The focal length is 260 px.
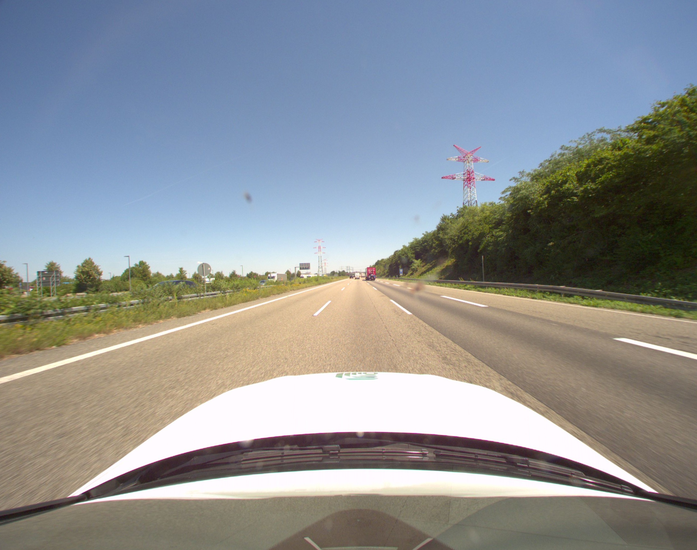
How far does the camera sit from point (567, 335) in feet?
20.2

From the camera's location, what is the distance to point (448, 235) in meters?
40.9

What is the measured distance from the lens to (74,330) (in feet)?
21.5

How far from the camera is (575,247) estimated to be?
16973mm

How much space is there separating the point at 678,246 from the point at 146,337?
73.3ft

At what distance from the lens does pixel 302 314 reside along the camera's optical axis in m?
10.5

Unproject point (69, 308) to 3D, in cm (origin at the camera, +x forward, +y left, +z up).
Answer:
(752, 818, -101)

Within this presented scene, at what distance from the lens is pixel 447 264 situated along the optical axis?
5025 cm

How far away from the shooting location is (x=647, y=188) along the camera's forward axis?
13788mm

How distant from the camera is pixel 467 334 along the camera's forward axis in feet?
21.1

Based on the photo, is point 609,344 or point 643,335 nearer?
point 609,344

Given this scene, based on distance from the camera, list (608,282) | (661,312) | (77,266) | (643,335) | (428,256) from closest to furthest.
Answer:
(643,335), (661,312), (608,282), (77,266), (428,256)

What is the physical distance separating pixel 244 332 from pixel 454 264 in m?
39.8

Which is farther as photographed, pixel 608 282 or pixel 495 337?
pixel 608 282

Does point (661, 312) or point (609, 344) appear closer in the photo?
point (609, 344)

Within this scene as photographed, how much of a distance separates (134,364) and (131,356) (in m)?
0.74

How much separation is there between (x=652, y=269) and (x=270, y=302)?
65.9ft

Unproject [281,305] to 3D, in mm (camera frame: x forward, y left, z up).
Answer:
(13949, 3830, -1681)

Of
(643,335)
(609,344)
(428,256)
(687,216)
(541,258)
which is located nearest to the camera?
(609,344)

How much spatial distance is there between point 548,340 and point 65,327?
11.9 m

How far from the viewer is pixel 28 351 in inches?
218

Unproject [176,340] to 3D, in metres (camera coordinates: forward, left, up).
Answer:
(6.43, 4.36, -1.63)

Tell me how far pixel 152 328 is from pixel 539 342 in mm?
10574
